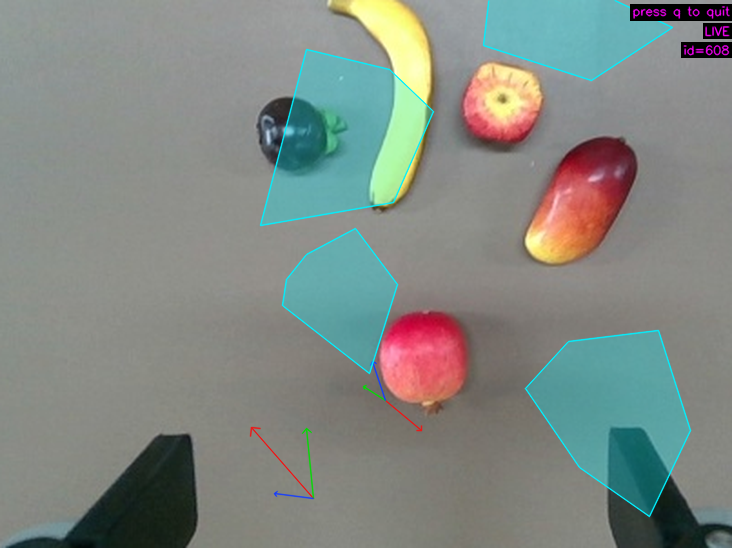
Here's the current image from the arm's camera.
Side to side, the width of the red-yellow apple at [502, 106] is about 6 centimetres.
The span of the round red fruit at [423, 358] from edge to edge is 8 centimetres.
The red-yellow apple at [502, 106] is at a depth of 56 centimetres.
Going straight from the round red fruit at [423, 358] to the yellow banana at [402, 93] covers 22 centimetres.
